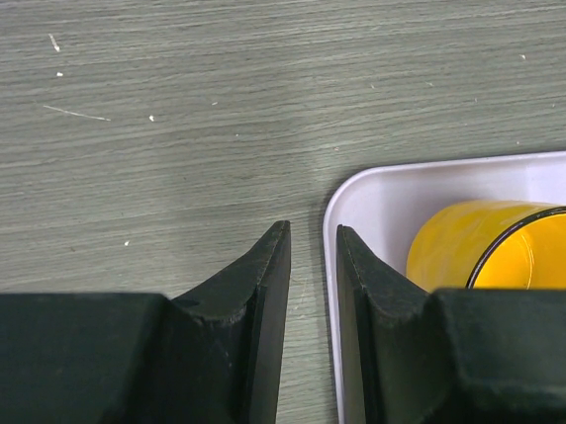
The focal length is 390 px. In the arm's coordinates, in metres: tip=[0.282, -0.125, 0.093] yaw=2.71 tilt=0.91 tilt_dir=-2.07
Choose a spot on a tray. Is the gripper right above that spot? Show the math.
Tray: at (386, 202)
Going straight down, the gripper lands at: (300, 220)
Gap right in the image ≈ 0.050 m
Gap up in the image ≈ 0.011 m
Image right, in the arm's axes = (cos(yaw), sin(yaw)) = (cos(2.71), sin(2.71)) = (-0.908, 0.418)
Image up, in the arm's axes = (-sin(yaw), cos(yaw)) = (-0.418, -0.908)
Move = gap right × image right + gap up × image up = 0.050 × (-0.908, 0.418) + 0.011 × (-0.418, -0.908) = (-0.050, 0.011) m
Target = tip + move = (0.282, -0.125) + (-0.050, 0.011) = (0.232, -0.114) m
Length of the move = √((-0.050)² + 0.011²) = 0.051 m
Lined up (within 0.02 m)? 0.051 ≥ 0.02, so no
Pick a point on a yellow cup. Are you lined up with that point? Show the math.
Yellow cup: at (482, 243)
Going straight down, the gripper lands at: (300, 220)
Gap right in the image ≈ 0.067 m
Gap up in the image ≈ -0.004 m
Image right, in the arm's axes = (cos(yaw), sin(yaw)) = (cos(2.71), sin(2.71)) = (-0.908, 0.418)
Image up, in the arm's axes = (-sin(yaw), cos(yaw)) = (-0.418, -0.908)
Move = gap right × image right + gap up × image up = 0.067 × (-0.908, 0.418) + (-0.004) × (-0.418, -0.908) = (-0.059, 0.032) m
Target = tip + move = (0.282, -0.125) + (-0.059, 0.032) = (0.223, -0.093) m
Length of the move = √((-0.059)² + 0.032²) = 0.067 m
Lined up (within 0.02 m)? 0.067 ≥ 0.02, so no
